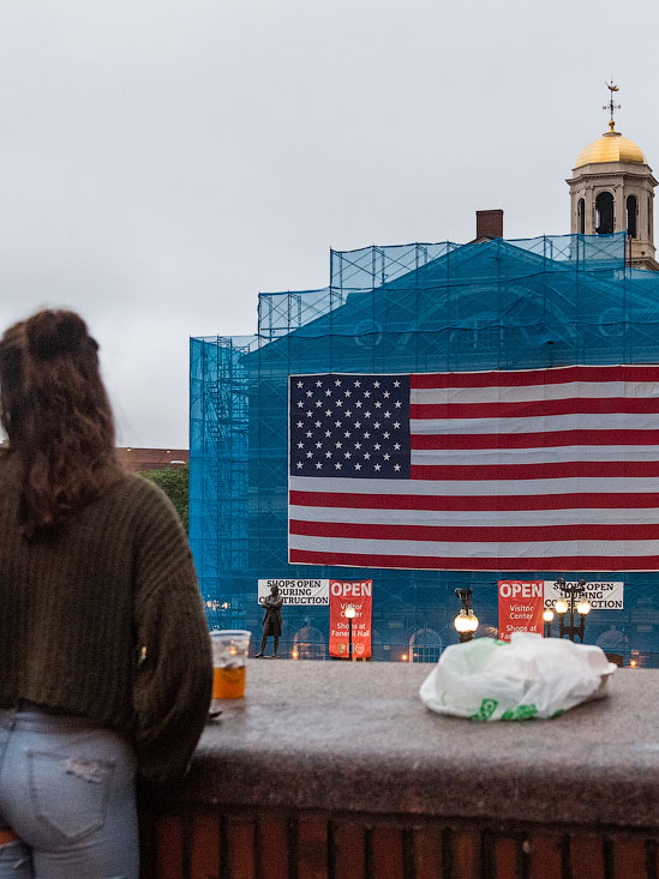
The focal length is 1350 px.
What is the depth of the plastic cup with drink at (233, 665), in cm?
332.0
